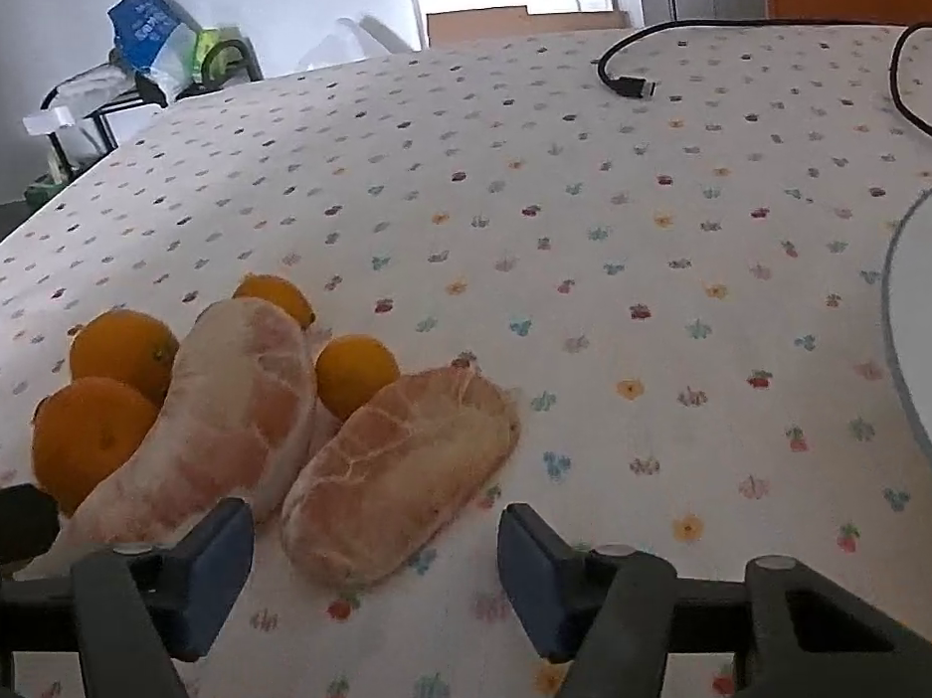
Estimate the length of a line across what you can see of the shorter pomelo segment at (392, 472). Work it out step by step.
Real size ≈ 3.5 cm
Opposite edges: (343, 425), (447, 524)
Apparent size = √((447 − 343)² + (524 − 425)²) = 144 px
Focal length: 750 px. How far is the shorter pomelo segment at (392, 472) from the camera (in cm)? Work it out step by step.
Distance = focal length × real size / apparent size = 750 × 3.5 / 144 = 18.2 cm
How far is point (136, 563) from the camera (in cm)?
9.4
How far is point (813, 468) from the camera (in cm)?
15.7
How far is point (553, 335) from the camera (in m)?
0.222
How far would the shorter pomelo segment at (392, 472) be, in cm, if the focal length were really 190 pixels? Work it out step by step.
Distance = focal length × real size / apparent size = 190 × 3.5 / 144 = 4.6 cm
